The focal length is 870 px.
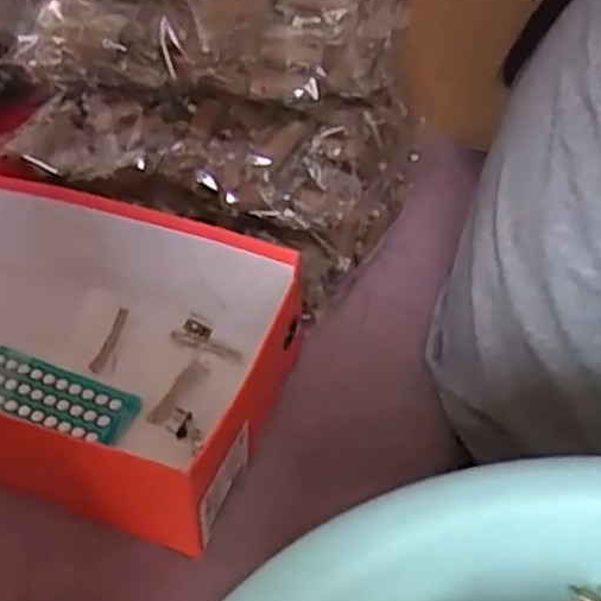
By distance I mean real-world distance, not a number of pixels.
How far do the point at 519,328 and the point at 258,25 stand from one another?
0.988ft

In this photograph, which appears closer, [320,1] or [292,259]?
[292,259]

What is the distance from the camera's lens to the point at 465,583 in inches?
13.87

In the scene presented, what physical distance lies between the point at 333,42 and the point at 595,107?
25.6 cm

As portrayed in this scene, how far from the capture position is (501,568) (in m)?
0.35

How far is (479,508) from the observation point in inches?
13.46

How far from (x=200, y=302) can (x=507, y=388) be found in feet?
0.75

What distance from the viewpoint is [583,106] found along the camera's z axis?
48.5 centimetres

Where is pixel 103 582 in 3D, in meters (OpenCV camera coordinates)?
(-0.125, 0.180, 0.547)

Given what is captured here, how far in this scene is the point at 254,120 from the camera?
0.69m

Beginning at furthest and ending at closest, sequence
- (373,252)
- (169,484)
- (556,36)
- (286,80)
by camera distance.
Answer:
(373,252), (286,80), (556,36), (169,484)

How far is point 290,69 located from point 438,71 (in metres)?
0.78

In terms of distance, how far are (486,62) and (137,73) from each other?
2.595 ft

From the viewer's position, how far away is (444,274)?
30.05 inches

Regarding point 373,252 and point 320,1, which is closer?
point 320,1

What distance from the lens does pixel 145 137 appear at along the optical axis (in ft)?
2.22

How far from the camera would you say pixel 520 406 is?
1.946 ft

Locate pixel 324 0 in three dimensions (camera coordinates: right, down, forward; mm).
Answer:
(18, -231, 668)

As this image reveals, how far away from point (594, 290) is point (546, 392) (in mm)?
83

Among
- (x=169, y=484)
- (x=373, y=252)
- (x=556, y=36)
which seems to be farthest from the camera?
(x=373, y=252)

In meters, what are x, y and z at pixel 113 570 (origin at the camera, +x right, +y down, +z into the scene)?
(-0.120, 0.173, 0.549)

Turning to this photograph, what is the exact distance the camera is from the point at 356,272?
722mm

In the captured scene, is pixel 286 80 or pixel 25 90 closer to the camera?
pixel 286 80
